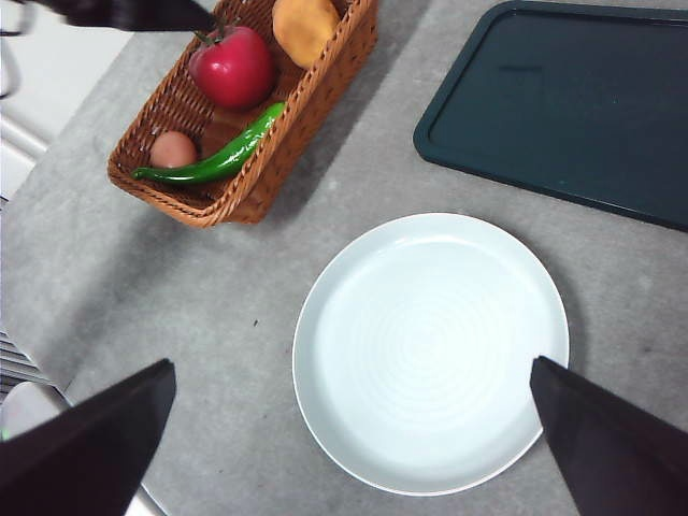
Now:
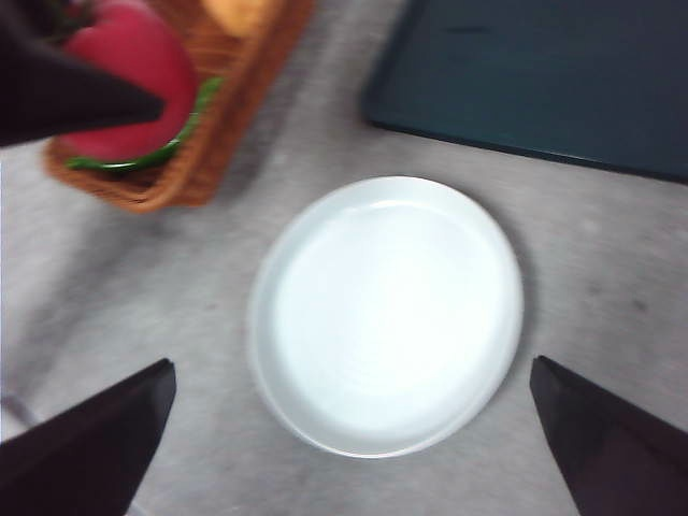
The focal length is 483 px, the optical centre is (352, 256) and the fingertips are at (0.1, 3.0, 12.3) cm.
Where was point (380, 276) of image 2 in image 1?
[425, 310]
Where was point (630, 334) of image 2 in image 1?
[681, 398]
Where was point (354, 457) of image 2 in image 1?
[387, 491]
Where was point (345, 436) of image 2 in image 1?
[379, 469]
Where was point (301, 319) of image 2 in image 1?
[343, 345]
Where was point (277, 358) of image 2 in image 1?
[317, 381]
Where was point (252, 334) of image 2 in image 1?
[294, 355]
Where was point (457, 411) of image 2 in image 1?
[497, 458]
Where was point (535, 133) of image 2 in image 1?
[591, 182]
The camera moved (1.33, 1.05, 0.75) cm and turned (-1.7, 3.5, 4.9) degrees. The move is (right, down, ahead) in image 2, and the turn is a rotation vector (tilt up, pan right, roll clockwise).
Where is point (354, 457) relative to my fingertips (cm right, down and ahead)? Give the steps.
In image 1: (387, 491)
Lens distortion: small
Without the rotation = (387, 491) rotated by (1.7, -3.5, -4.9) degrees = (376, 470)
Parallax in x = 376 - 354 = 22 px
Pixels from centre = 376 - 352 = 24 px
Depth = (focal length * move right - pixels from centre * move ahead) / parallax = (483 * 1.33 - 24 * 0.75) / 22 = (642.39 - 18) / 22 = 624.39 / 22 = 28.4 cm
Right of the camera = (x - centre x) * depth / focal length = (354 - 352) * 28.4 / 483 = 0.1 cm
Down from the camera = (y - centre y) * depth / focal length = (457 - 256) * 28.4 / 483 = 11.8 cm
From the fingertips = (right, down, depth) - fingertips = (0.1, 11.8, 28.4) - (0.1, 3.0, 12.3) = (0.0, 8.8, 16.1) cm
Would closing now pinch that exact spot? no
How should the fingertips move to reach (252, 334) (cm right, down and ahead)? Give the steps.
In image 1: (294, 355)
Lens distortion: small
Without the rotation = (294, 355) rotated by (1.7, -3.5, -4.9) degrees = (272, 347)
Parallax in x = 272 - 252 = 20 px
Pixels from centre = 272 - 352 = -80 px
Depth = (focal length * move right - pixels from centre * move ahead) / parallax = (483 * 1.33 - (-80) * 0.75) / 20 = (642.39 - (-60)) / 20 = 702.39 / 20 = 35.1 cm
Right of the camera = (x - centre x) * depth / focal length = (252 - 352) * 35.1 / 483 = -7.3 cm
Down from the camera = (y - centre y) * depth / focal length = (334 - 256) * 35.1 / 483 = 5.7 cm
From the fingertips = (right, down, depth) - fingertips = (-7.3, 5.7, 35.1) - (0.1, 3.0, 12.3) = (-7.4, 2.7, 22.8) cm
Would closing now pinch that exact spot? no
